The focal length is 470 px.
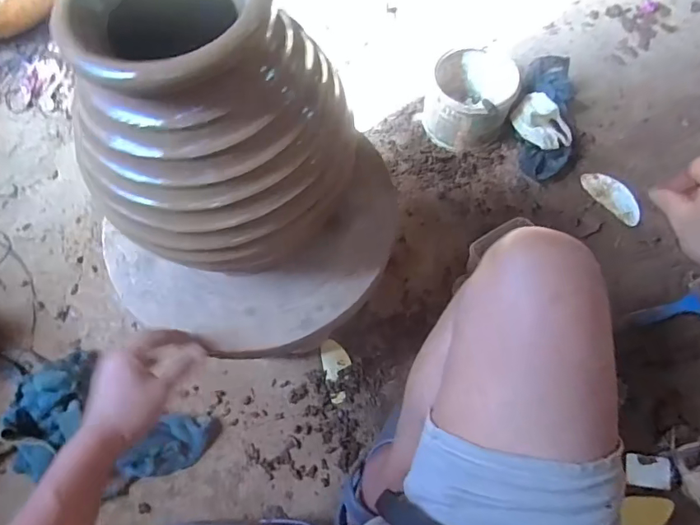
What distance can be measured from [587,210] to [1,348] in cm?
114.1

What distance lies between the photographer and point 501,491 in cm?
42.6

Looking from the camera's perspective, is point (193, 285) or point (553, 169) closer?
point (193, 285)

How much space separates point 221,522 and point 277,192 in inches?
21.72

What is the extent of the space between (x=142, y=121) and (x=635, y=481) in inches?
32.95

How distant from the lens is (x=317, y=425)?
790mm

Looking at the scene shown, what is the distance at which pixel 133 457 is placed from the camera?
744mm

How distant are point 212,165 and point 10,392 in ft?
2.292

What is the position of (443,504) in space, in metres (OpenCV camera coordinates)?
(0.091, 0.235, 0.458)

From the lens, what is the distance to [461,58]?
1032 millimetres

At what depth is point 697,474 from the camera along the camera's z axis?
27.03 inches

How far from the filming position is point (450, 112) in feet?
3.046

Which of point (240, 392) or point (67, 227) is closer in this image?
point (240, 392)

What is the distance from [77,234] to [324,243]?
0.622 metres

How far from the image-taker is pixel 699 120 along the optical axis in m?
1.001

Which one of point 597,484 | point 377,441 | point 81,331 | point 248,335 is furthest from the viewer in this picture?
point 81,331

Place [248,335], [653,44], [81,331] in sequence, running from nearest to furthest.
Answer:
[248,335]
[81,331]
[653,44]

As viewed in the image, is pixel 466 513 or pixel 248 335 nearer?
pixel 466 513

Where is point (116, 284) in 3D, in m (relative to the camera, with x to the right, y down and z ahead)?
(-0.306, 0.029, 0.617)

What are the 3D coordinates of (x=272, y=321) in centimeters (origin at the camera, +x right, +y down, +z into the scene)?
(-9.8, 7.4, 59.1)

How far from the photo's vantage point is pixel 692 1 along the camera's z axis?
1.174 meters

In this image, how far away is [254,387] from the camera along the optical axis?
81.9 centimetres

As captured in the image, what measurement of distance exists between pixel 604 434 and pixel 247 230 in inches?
15.11
